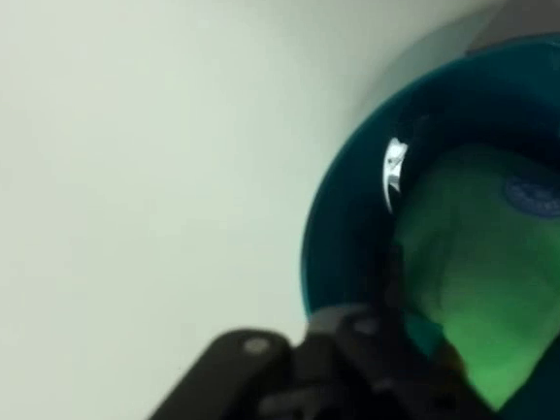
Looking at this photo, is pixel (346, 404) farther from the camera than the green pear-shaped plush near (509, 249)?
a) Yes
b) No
b
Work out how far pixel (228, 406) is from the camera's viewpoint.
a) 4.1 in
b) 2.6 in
a
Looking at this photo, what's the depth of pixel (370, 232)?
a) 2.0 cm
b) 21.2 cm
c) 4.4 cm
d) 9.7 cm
b
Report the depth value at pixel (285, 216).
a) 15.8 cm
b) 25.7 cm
b
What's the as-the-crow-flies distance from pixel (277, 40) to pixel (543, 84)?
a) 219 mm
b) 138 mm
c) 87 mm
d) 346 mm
c
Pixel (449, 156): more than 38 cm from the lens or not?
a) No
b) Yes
a
